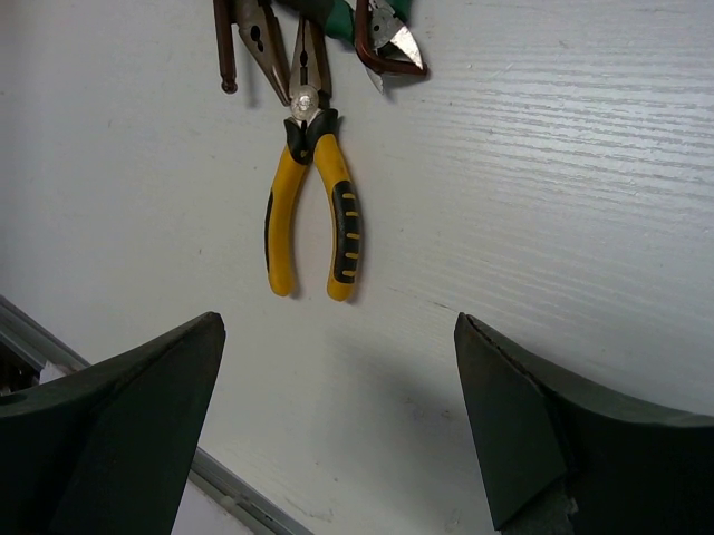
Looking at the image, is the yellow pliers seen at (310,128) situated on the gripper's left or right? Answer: left
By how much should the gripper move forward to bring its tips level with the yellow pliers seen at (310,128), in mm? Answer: about 117 mm
